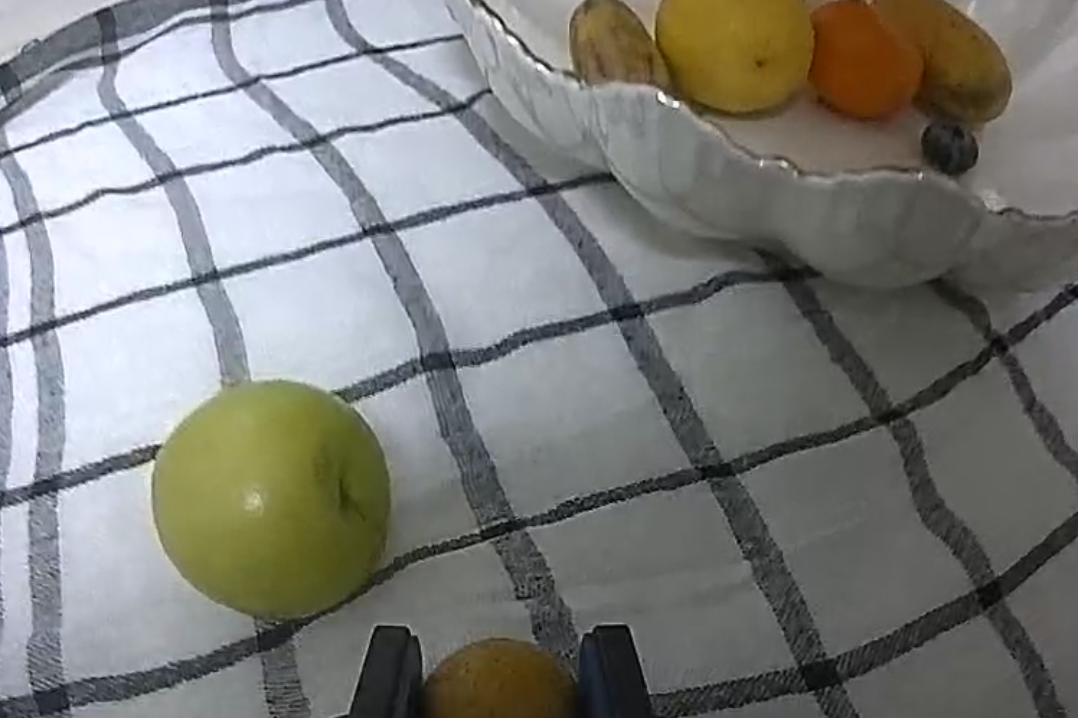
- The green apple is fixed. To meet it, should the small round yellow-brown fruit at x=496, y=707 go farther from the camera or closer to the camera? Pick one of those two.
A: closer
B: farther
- B
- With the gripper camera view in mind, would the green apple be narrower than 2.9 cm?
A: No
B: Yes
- A
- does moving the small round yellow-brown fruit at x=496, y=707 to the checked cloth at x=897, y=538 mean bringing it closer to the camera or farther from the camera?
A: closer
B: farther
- B
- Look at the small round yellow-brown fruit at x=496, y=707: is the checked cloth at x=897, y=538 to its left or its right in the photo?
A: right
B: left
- A
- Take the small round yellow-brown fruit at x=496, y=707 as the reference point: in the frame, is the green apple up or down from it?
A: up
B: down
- A
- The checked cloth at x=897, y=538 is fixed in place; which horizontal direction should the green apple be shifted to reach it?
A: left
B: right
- B
